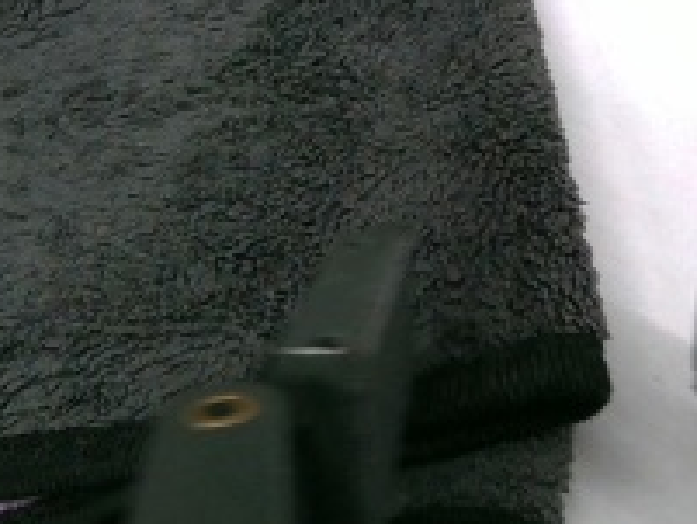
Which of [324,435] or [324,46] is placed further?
[324,46]

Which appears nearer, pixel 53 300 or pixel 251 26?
pixel 53 300

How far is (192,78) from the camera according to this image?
0.512 feet

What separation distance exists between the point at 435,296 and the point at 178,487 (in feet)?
0.148

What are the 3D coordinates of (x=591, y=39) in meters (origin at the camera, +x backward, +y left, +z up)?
(-0.156, -0.053, 0.048)

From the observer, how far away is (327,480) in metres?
0.073

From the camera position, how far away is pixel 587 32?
0.515 feet

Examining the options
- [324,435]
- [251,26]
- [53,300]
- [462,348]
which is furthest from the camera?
[251,26]

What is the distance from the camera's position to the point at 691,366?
11.9cm

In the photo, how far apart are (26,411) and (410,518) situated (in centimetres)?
5.1

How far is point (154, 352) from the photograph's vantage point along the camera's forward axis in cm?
10.5

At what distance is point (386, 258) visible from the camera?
0.296ft

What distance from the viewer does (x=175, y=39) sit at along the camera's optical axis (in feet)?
0.552

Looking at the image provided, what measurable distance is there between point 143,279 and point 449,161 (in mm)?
48

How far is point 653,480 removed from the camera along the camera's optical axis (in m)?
0.113

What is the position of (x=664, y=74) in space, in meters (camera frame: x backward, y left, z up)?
(-0.146, -0.065, 0.039)

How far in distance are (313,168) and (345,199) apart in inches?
0.42

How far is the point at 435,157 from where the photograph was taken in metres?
0.118

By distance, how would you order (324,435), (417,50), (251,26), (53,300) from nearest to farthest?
(324,435), (53,300), (417,50), (251,26)

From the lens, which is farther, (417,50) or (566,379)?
(417,50)

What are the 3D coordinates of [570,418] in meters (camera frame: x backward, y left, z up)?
(-0.089, -0.027, -0.019)

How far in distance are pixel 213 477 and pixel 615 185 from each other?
4.02 inches
